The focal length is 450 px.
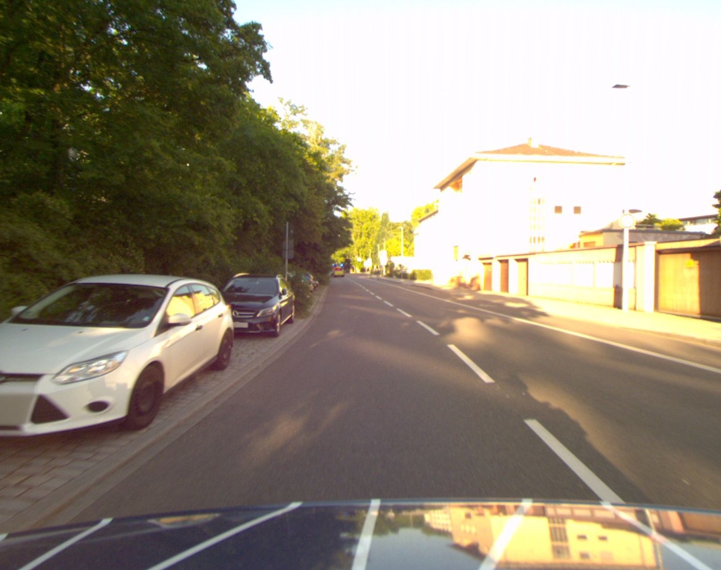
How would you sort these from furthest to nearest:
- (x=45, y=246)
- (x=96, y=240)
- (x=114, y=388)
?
(x=96, y=240)
(x=45, y=246)
(x=114, y=388)

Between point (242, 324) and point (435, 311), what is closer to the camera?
point (242, 324)

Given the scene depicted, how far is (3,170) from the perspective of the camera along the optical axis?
341 inches

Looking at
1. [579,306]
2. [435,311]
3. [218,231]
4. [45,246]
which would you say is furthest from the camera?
[579,306]

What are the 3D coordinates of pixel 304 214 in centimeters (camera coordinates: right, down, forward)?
(-351, -454, 2863)

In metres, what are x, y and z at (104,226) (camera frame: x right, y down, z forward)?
(-5.34, -1.23, 9.55)

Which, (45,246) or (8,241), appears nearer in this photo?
(8,241)

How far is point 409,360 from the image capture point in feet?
27.1

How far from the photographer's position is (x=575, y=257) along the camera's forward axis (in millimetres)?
20685

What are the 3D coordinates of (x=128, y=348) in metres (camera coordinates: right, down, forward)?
(-2.31, 0.63, 4.58)

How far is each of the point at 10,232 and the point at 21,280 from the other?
80 cm

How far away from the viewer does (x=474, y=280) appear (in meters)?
35.7

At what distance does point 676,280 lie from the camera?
1499 centimetres

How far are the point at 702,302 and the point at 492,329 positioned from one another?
7455mm

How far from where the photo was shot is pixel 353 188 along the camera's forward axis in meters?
48.7

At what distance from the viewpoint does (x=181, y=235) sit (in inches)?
389

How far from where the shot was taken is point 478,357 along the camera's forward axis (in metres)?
8.19

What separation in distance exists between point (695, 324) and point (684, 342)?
4446 millimetres

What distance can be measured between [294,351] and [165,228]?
3828 mm

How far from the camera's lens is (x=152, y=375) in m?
4.61

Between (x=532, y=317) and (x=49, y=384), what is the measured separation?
15.1 m

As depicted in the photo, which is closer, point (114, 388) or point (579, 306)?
point (114, 388)

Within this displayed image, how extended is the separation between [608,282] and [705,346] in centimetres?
935
